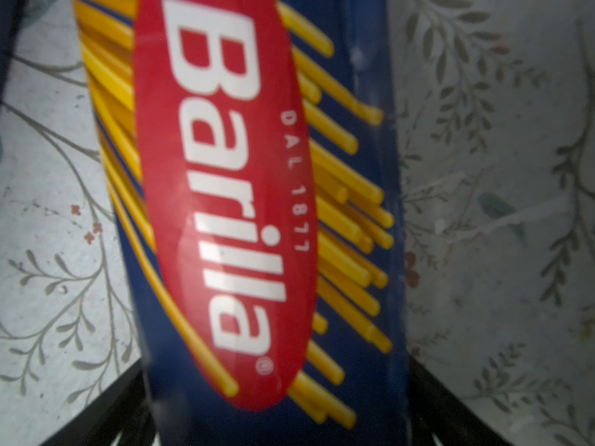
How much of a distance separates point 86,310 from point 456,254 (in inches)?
5.51

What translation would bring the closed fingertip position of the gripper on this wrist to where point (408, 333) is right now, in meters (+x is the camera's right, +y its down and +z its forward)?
(0.050, -0.010, 0.004)

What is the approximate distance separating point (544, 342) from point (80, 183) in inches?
7.04

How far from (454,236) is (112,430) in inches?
4.52

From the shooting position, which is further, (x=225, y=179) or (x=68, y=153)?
(x=68, y=153)

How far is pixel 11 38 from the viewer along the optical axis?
7.5 centimetres

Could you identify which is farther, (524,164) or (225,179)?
(524,164)

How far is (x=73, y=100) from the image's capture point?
8.0 cm

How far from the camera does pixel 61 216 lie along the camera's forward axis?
85 millimetres

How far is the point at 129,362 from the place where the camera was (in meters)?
0.095

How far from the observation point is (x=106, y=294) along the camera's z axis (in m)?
0.091

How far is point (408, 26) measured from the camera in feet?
0.269

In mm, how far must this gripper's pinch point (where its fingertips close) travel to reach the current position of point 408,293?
55

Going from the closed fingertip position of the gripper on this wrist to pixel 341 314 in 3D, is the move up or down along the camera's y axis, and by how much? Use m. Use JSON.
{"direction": "up", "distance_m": 0.030}

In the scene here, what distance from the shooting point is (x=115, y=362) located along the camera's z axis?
0.312 ft

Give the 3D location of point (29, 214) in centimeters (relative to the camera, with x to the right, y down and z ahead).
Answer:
(-9.9, -0.3, 8.4)

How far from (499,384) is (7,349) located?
0.637 ft

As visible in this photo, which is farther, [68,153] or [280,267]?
[68,153]

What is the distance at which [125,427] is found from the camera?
0.212 feet

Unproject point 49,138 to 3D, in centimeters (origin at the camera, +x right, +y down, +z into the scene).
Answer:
(-8.8, -2.8, 8.1)

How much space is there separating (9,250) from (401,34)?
15.7 cm

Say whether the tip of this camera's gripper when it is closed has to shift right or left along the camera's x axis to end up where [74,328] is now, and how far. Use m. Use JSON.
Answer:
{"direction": "left", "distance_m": 0.078}

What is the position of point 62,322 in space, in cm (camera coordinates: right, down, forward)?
(-9.2, 3.7, 9.1)

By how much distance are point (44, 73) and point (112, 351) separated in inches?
3.85

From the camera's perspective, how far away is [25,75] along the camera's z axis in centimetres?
7.7
